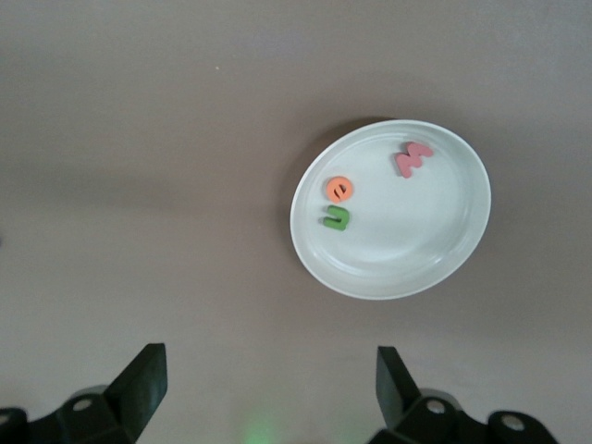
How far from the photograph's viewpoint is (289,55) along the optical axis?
307mm

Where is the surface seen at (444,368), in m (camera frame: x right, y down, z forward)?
(0.202, 0.201, 0.491)

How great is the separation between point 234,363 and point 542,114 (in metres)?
0.455

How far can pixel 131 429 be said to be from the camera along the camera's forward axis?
0.387ft

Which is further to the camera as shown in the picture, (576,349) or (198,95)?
(576,349)

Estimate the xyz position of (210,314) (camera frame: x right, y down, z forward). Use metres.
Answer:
(-0.108, 0.111, 0.440)

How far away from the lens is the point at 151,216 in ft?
1.234

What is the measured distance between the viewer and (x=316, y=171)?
337mm

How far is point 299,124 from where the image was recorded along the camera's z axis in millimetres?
335

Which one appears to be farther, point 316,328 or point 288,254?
point 316,328

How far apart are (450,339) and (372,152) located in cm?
28.3

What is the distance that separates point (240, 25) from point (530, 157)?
0.303m

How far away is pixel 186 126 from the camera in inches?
13.13

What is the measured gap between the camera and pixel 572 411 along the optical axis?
1.768 feet

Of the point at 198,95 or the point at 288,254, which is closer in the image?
the point at 198,95

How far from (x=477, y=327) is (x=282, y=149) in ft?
1.114

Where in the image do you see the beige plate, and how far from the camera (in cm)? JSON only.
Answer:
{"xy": [420, 236], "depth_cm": 38.9}

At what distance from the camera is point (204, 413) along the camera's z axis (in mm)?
528
